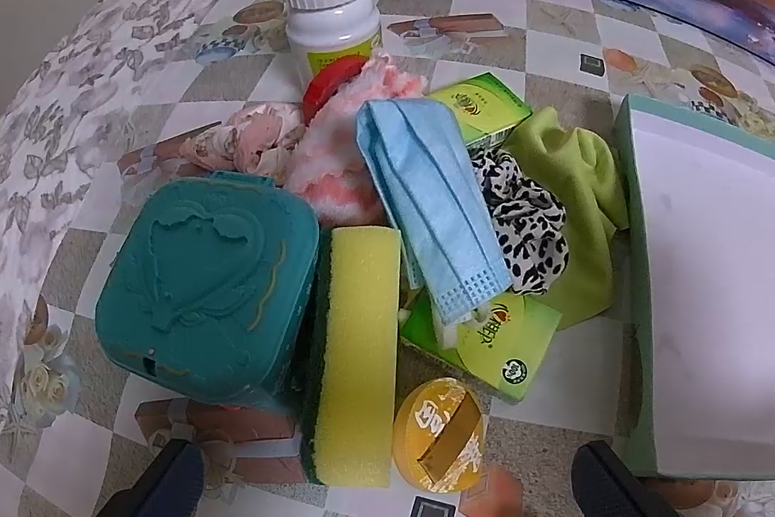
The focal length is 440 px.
[request] Were the photo reflected across its vertical midline, where would the green cloth seen at x=586, y=187 end up, left or right?
[reply] left
[request] After rotating the frame by 180°, which direction from the yellow sponge, right or left, would you look to find the leopard-print scrunchie?
[reply] left
[request] Would the yellow sponge have a smaller row number than the blue face mask in an image array where row 0 is the top?
[reply] no
